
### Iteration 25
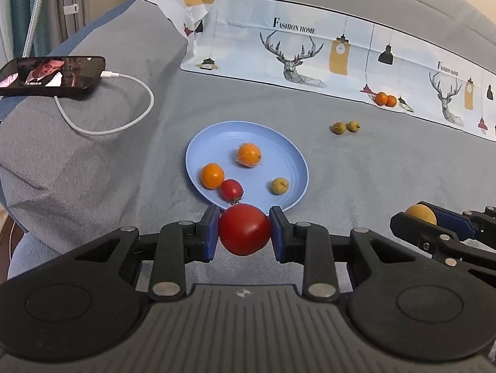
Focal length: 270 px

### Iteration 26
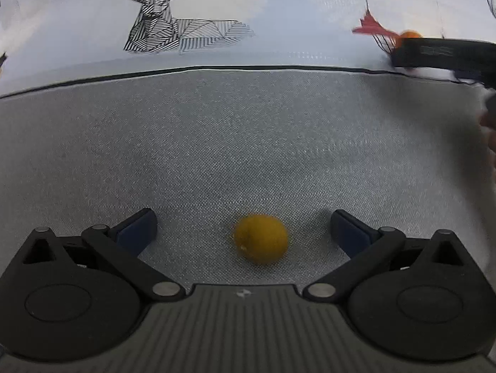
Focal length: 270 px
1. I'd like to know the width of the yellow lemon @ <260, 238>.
about 0.030 metres
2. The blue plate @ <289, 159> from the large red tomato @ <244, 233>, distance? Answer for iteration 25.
about 0.329 metres
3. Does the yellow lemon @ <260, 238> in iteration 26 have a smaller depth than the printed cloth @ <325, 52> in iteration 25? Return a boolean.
true
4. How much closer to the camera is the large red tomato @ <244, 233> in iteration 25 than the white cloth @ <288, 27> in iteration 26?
0.112 metres
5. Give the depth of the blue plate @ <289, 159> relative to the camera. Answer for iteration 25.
about 0.451 metres
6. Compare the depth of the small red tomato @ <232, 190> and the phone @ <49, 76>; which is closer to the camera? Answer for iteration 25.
the phone
